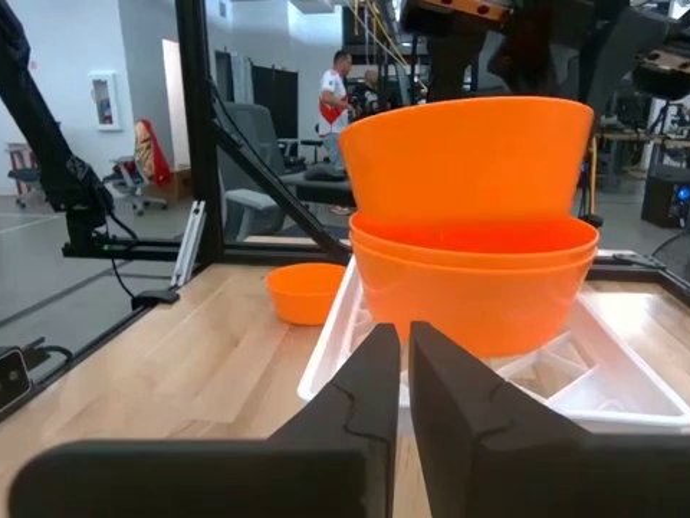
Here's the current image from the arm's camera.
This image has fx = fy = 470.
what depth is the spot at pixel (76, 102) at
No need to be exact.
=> Estimated at 5.04m.
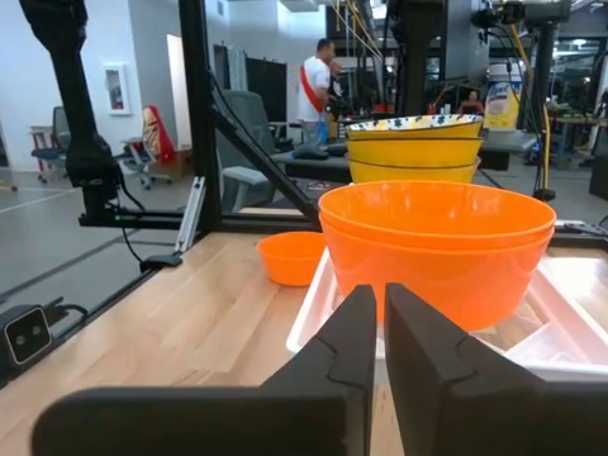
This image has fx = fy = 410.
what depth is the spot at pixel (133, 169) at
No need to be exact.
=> Estimated at 5.16m.
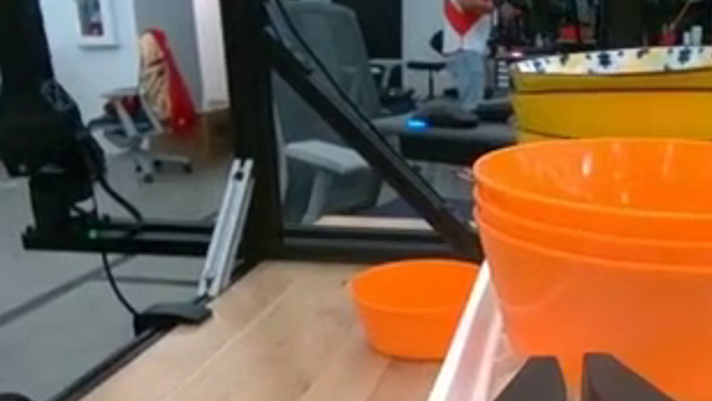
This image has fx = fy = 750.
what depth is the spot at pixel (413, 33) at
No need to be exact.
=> Estimated at 6.11m.
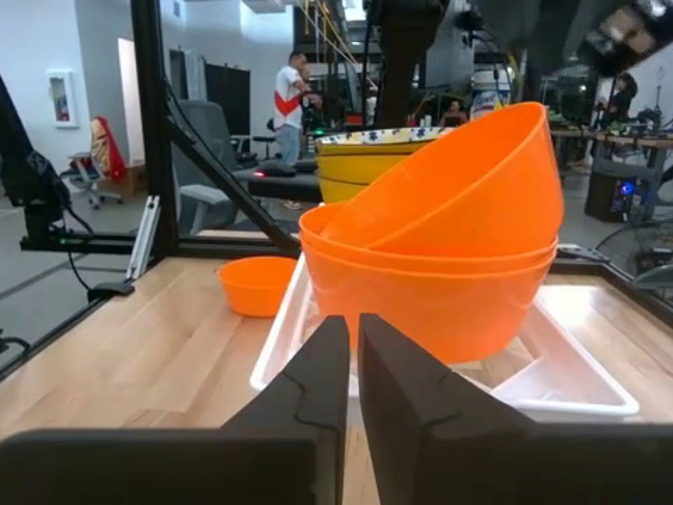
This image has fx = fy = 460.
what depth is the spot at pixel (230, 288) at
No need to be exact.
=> Estimated at 0.56m.
